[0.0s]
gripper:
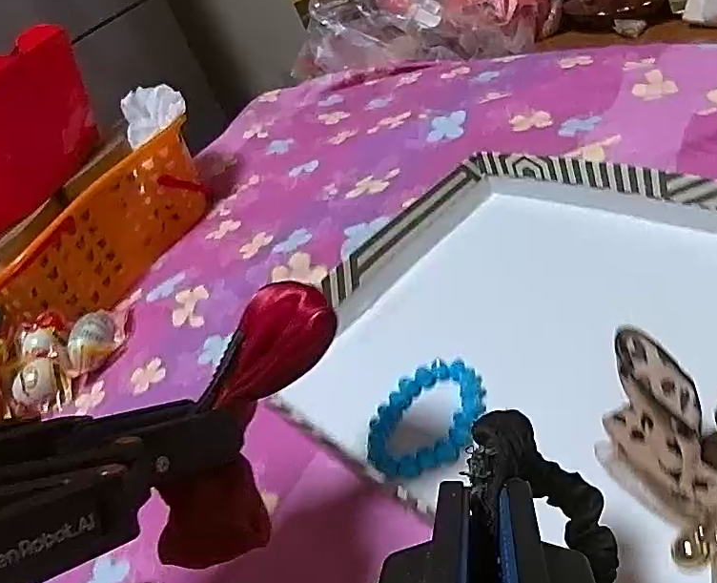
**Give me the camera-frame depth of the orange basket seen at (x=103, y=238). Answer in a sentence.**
It's about 59.1 cm away.

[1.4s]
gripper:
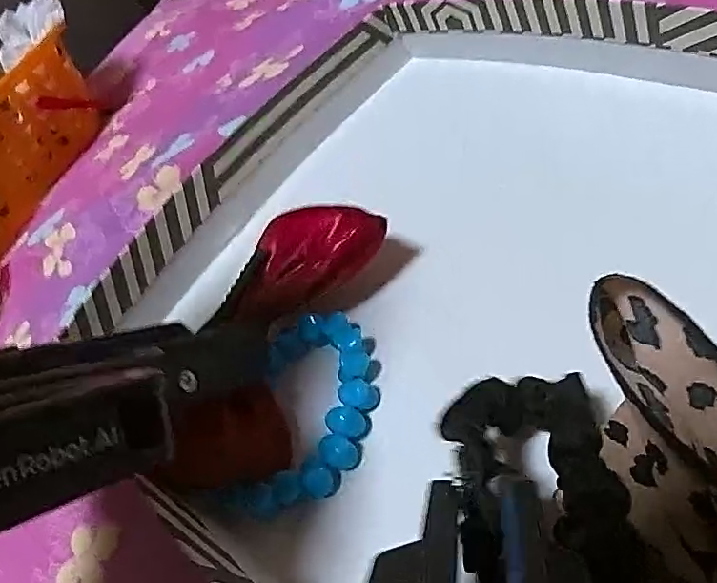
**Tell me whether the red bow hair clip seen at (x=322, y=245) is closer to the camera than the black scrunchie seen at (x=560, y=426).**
no

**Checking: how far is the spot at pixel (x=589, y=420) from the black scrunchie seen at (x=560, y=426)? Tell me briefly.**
~0.6 cm

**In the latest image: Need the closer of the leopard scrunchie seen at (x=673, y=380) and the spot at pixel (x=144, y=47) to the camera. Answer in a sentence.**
The leopard scrunchie seen at (x=673, y=380) is nearer.

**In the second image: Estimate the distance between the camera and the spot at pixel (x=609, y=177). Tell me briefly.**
About 18.1 cm from the camera.

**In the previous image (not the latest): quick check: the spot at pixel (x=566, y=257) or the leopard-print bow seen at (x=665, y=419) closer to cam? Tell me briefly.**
The leopard-print bow seen at (x=665, y=419), it seems.

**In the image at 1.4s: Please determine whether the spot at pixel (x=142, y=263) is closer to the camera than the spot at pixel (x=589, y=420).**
no

